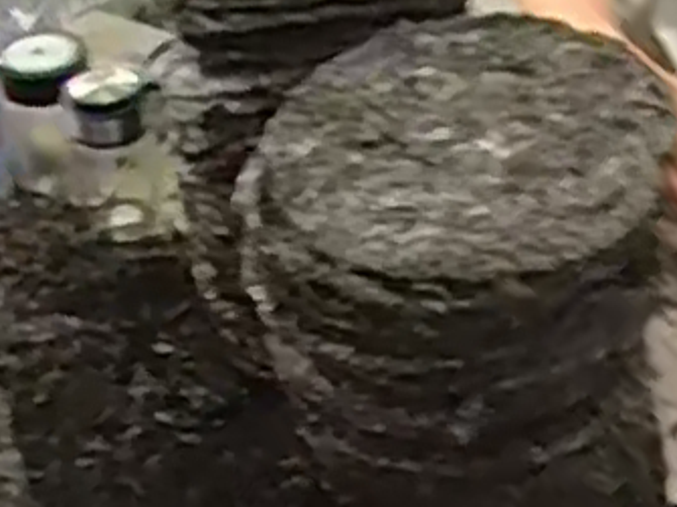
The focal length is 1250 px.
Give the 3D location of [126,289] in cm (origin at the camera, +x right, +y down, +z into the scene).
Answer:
(-16.1, 2.8, 95.9)

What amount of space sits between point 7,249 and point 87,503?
26.3 centimetres

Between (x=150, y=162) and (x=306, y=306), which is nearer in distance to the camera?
(x=306, y=306)

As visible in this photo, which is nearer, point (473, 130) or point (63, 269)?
point (473, 130)

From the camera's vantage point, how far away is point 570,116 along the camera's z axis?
2.063 feet

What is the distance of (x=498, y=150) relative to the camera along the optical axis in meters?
0.62

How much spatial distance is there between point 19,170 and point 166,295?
27.2 cm

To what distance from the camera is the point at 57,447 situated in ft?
2.77

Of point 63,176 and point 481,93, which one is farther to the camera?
point 63,176

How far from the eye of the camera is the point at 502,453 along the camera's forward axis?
2.074ft

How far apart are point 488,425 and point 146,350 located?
1.267 ft

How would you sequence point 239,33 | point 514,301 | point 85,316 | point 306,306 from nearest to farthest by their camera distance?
1. point 514,301
2. point 306,306
3. point 239,33
4. point 85,316

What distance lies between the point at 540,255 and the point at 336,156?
0.423 feet

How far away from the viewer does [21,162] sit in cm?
116.7

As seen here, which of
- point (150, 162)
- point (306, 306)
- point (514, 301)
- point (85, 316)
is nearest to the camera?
point (514, 301)

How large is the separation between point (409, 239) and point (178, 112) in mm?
328

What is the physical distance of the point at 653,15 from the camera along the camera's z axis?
4.196ft

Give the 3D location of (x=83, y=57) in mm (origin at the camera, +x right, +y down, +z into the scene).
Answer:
(-211, -163, 1055)

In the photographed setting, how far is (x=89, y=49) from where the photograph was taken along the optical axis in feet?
3.46

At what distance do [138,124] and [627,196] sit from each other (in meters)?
0.52

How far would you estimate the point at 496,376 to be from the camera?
1.968 ft

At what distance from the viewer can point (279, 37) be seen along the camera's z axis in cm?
80.0

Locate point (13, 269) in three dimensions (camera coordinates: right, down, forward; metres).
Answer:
(-0.252, 0.013, 0.983)
